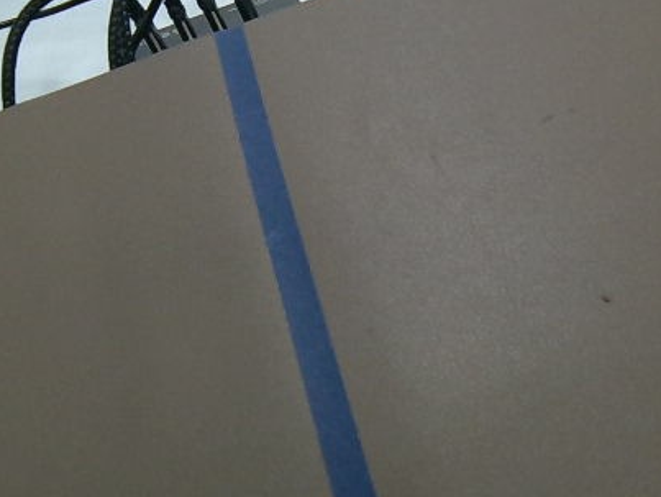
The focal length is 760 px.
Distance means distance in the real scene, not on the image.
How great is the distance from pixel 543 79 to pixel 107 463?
0.166 m

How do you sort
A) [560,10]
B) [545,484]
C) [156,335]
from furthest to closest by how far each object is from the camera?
[560,10] > [156,335] > [545,484]

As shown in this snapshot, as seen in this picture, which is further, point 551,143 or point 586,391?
point 551,143

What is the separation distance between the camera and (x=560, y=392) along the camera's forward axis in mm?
184

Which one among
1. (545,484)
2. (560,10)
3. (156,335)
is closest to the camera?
(545,484)

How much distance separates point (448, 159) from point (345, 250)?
0.041 meters

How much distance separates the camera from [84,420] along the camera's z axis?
0.207m

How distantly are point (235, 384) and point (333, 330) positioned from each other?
0.030 meters

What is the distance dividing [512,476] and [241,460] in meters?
0.068

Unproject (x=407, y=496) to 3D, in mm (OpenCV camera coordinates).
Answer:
(19, 60, 180)

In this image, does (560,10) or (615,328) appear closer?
(615,328)

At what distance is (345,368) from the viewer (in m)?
0.198

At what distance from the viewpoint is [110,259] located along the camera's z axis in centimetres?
23.1

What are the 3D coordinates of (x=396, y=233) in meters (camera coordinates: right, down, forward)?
(0.019, -0.004, 0.215)

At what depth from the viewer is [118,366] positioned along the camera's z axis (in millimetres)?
213

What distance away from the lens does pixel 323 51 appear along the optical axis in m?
0.252

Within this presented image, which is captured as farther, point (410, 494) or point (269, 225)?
point (269, 225)

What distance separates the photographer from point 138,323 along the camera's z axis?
0.218 m

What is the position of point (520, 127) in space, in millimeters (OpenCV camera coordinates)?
(56, -36, 223)

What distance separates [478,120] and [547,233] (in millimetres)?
43

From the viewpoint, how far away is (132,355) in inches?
8.42

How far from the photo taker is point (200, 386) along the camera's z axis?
0.673 ft
